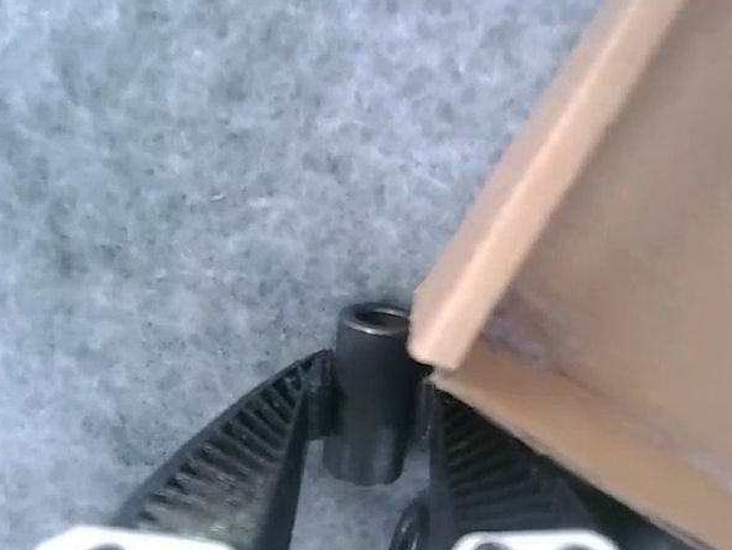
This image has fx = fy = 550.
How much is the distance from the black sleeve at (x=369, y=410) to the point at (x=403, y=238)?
~44mm

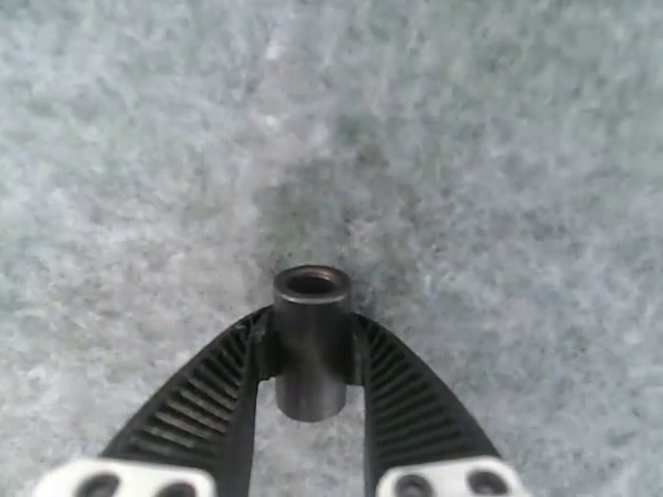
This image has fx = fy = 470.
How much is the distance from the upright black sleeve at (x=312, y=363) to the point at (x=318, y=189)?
~42mm

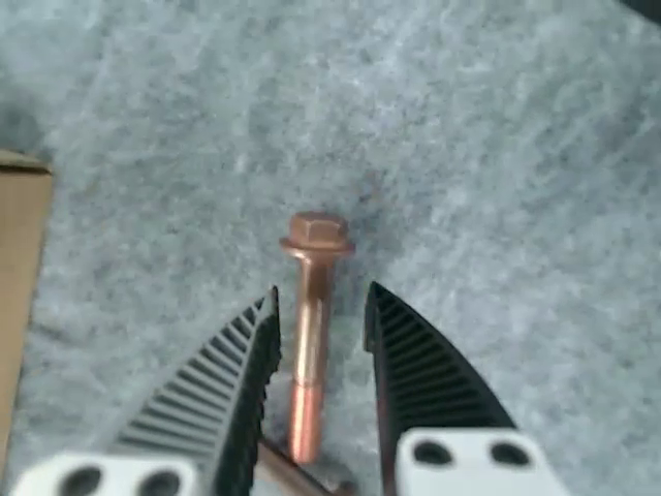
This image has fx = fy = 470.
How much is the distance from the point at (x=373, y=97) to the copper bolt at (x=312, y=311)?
~64mm

